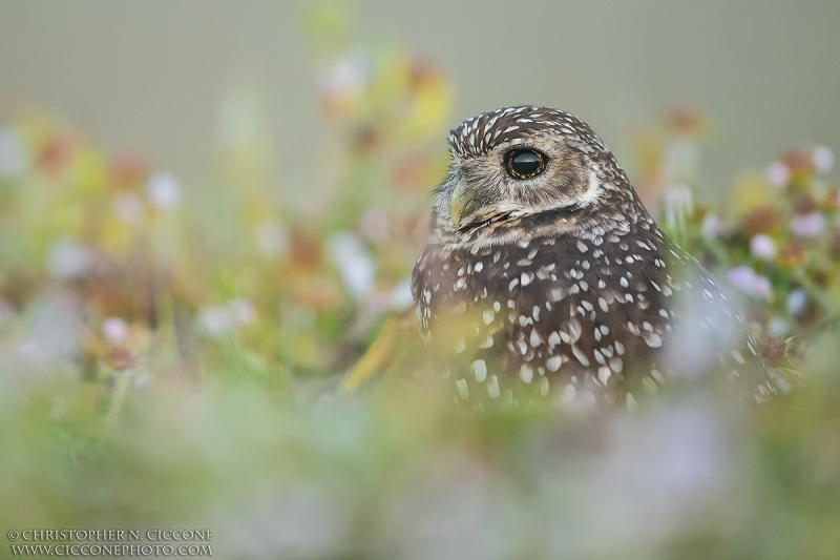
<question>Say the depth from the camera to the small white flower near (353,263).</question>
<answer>40.8 cm.</answer>
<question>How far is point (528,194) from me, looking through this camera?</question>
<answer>Its depth is about 32.7 cm.</answer>
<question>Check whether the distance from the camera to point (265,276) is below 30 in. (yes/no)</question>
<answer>Yes</answer>
